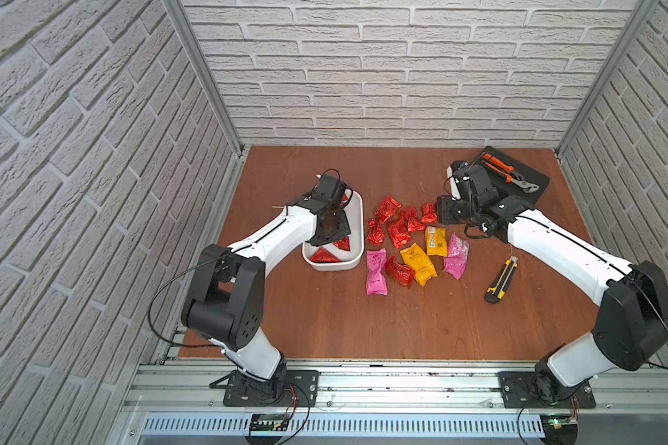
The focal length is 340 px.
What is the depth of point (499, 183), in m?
1.06
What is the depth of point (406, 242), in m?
0.98
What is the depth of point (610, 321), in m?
0.45
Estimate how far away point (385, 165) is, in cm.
118.9
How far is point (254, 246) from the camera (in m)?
0.51
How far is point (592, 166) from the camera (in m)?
1.10
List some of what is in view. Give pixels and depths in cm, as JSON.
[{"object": "red tea bag in box", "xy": [387, 208], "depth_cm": 103.6}, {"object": "red tea bag held", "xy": [375, 235], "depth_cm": 97.9}, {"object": "red tea bag box", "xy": [398, 229], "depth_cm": 98.7}, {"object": "pink tea bag", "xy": [376, 279], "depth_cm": 87.4}, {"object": "small red tea bag", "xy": [404, 275], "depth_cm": 89.2}, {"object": "red tea bag under fingers", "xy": [409, 214], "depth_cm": 102.1}]
